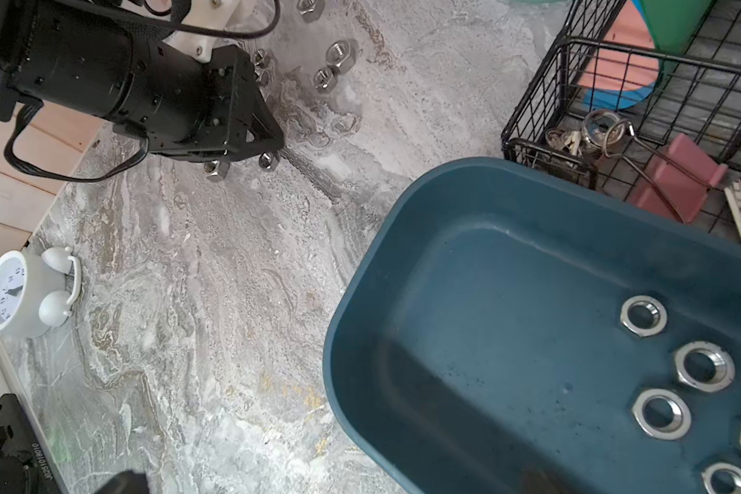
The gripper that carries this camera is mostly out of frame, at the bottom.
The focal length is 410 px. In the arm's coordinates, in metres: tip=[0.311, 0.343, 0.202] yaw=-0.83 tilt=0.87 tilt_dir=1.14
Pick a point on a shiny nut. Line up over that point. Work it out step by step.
Shiny nut: at (310, 4)
Spot straight below the gripper: (465, 437)
Error right in the picture ≈ -0.115 m
Error up in the picture ≈ 0.368 m
Picture right, in the arm's axes = (cos(yaw), sin(yaw)) = (cos(-0.83), sin(-0.83)) = (0.675, -0.738)
Picture up, in the arm's axes = (-sin(yaw), cos(yaw)) = (0.738, 0.675)
Move = error right * picture right + error up * picture up = -0.115 * (0.675, -0.738) + 0.368 * (0.738, 0.675) = (0.194, 0.333) m
New position = tip + move = (0.311, 0.343) + (0.194, 0.333) = (0.505, 0.676) m
Distance to move = sqrt(0.194^2 + 0.333^2) = 0.385 m
Lined up before the move (within 0.02 m)? 0.385 >= 0.02, so no
